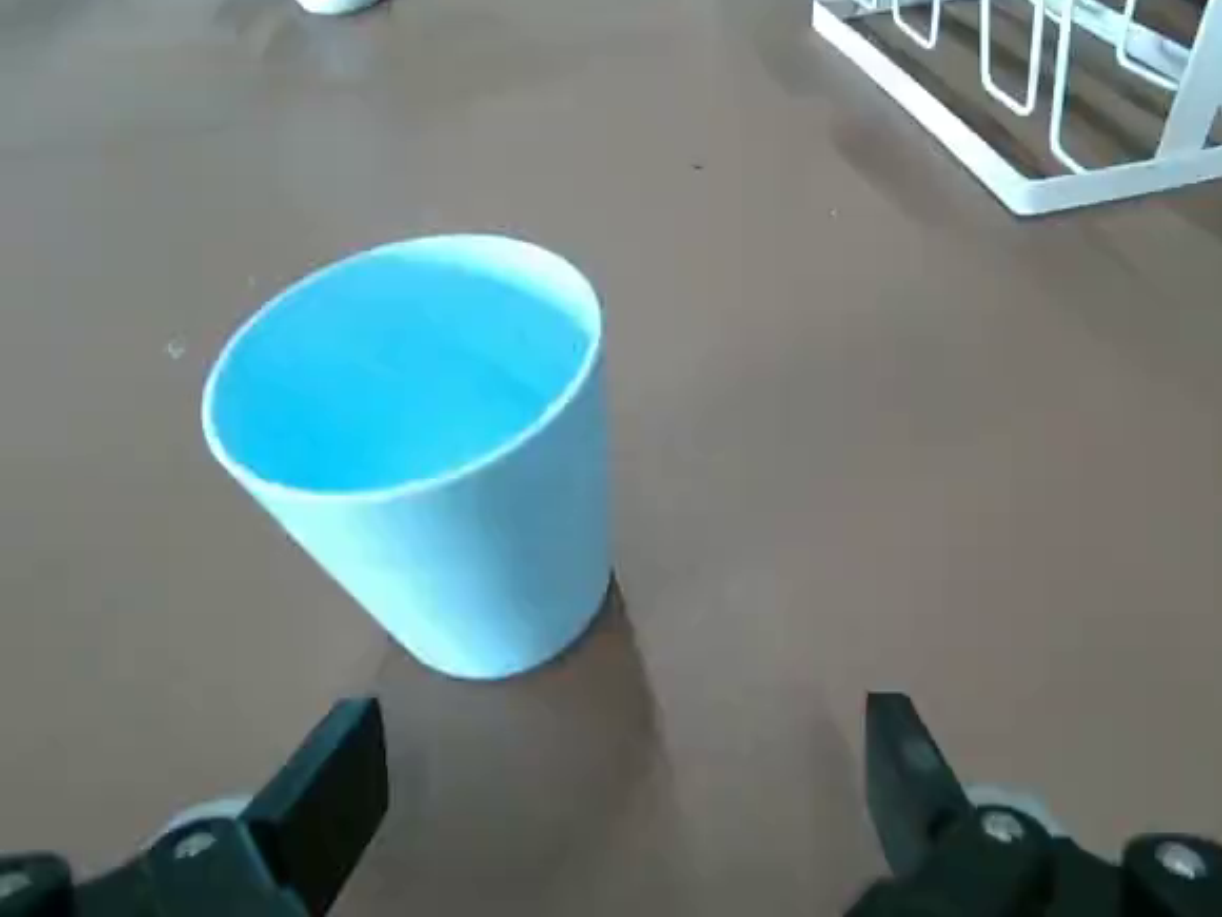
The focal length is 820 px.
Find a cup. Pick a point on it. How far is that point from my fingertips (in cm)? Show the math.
Where the fingertips would meet: at (632, 700), depth ≈ 15.6 cm
Cup: at (405, 405), depth ≈ 20.4 cm
Forward = object depth - fingertip depth = 20.4 - 15.6 = 4.8 cm
Right of the fingertips ≈ -5.9 cm
Down from the fingertips ≈ -5.7 cm
Total distance = sqrt(forward^2 + right^2 + down^2) = sqrt(4.8^2 + (-5.9)^2 + (-5.7)^2) = 9.5 cm
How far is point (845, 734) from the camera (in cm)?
18.0
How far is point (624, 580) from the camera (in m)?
0.214
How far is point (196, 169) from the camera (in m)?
0.404
